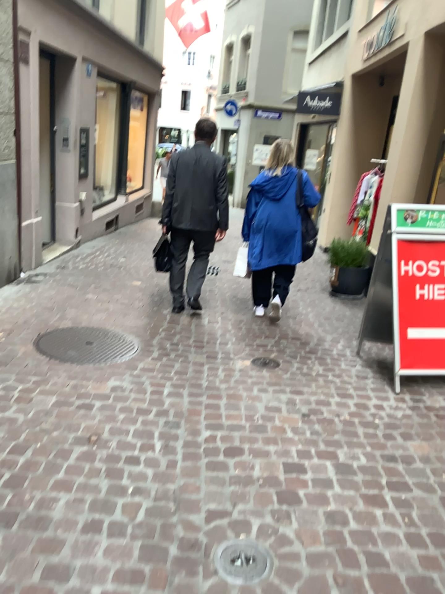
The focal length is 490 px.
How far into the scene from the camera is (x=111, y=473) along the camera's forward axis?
2.07 m

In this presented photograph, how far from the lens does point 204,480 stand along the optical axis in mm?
2096

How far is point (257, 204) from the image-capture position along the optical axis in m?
4.25

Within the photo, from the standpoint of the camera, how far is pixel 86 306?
13.9 ft

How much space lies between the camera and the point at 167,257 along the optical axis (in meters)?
4.24

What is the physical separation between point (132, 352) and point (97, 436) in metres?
1.09

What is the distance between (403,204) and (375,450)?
170 centimetres

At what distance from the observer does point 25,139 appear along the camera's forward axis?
4703 millimetres

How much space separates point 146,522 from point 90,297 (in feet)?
9.61

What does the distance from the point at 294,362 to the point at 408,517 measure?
63.4 inches

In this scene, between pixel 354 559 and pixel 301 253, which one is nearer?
pixel 354 559

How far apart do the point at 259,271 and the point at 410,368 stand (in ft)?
5.33

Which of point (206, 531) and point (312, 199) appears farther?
point (312, 199)

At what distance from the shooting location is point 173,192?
4094mm

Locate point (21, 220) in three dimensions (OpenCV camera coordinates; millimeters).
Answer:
(-1920, -669, 4684)

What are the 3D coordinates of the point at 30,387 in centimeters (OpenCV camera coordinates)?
(-106, 54, 272)

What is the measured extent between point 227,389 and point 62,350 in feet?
3.80

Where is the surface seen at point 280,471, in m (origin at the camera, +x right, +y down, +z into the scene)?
(0.26, 0.80, 2.18)

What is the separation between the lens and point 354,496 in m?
2.04

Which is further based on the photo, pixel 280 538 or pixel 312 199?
pixel 312 199

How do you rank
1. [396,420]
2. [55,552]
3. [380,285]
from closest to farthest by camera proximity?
[55,552] → [396,420] → [380,285]

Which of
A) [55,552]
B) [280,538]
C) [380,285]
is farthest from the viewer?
[380,285]

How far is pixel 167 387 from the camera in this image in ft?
9.57
